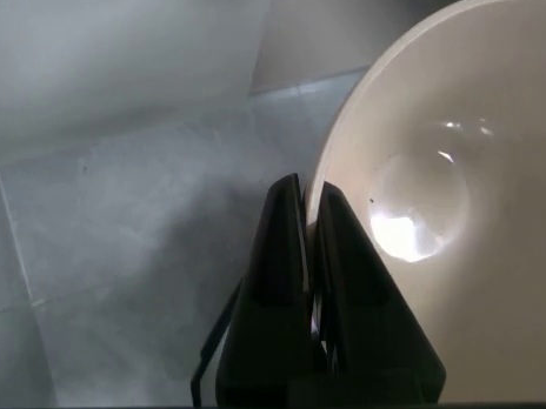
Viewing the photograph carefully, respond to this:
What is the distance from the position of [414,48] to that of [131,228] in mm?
650

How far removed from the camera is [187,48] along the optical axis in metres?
0.391

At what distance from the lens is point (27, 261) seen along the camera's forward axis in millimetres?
659

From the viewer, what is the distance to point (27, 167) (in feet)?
2.193

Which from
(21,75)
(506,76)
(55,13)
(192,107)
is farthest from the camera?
(192,107)

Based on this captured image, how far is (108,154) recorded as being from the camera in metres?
0.689

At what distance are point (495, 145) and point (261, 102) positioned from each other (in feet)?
2.031

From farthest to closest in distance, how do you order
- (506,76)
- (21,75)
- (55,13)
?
(21,75) → (55,13) → (506,76)

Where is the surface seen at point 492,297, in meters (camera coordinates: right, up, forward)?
(0.091, -0.039, 0.157)

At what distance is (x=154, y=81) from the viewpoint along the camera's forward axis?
44.7cm

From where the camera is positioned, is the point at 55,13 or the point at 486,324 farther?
the point at 55,13

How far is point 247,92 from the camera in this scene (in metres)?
0.578

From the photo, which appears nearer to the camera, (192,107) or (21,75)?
(21,75)

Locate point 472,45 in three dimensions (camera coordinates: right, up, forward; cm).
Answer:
(6.7, 5.3, 12.7)

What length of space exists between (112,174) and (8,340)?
0.304m

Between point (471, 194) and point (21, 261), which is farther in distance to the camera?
point (21, 261)

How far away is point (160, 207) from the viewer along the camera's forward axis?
27.49 inches

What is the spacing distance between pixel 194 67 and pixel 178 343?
0.486 meters

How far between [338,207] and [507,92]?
93 millimetres

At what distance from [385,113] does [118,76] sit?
352 millimetres

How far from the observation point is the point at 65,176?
0.676 metres

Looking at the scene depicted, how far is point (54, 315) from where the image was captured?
2.175 feet

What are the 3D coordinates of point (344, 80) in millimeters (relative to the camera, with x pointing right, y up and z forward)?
(144, 250, 776)
